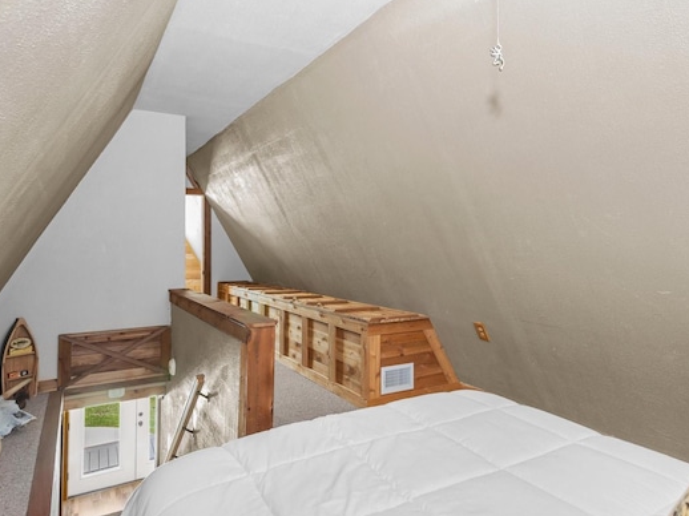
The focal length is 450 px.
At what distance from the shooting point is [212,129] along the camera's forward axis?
186 inches

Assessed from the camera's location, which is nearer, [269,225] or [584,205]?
[584,205]

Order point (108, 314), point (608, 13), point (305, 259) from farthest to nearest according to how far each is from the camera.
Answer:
1. point (305, 259)
2. point (108, 314)
3. point (608, 13)

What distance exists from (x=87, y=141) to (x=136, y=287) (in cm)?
203

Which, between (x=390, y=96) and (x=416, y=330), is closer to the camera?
(x=390, y=96)

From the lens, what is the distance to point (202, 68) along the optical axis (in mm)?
3125

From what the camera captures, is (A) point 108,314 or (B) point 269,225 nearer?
(A) point 108,314

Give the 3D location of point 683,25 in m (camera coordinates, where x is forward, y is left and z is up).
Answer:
(1.47, -1.14, 0.78)

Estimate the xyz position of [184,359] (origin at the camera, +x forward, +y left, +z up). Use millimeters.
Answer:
(3960, 1403, -886)

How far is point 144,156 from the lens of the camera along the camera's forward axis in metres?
4.17

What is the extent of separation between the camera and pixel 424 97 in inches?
97.4

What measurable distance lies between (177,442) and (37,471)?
1.23m

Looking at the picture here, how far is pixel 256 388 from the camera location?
2552 millimetres

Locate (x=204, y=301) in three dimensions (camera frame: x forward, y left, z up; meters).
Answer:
(3.44, 1.07, -0.33)

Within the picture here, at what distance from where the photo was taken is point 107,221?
409 centimetres

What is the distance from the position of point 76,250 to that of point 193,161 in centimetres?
245

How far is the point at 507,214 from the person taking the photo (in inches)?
101

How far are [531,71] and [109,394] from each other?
4.33 m

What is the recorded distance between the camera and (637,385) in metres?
2.57

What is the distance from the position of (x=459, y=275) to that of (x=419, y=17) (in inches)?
69.6

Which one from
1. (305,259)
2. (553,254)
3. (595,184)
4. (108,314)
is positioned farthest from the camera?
(305,259)

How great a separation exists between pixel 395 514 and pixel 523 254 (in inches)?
71.3

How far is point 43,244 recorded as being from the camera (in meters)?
3.88
